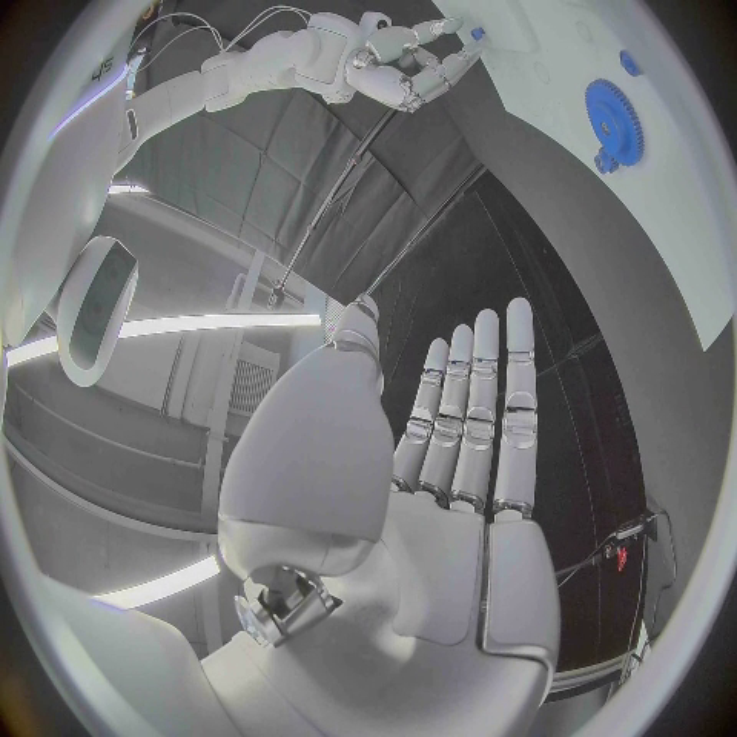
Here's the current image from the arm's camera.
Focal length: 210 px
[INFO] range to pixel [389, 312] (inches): 42.6
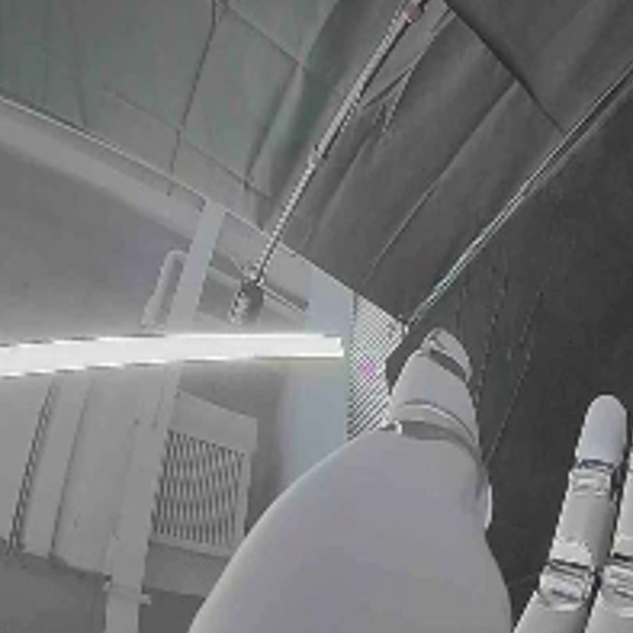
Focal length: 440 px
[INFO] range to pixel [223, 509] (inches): 73.2
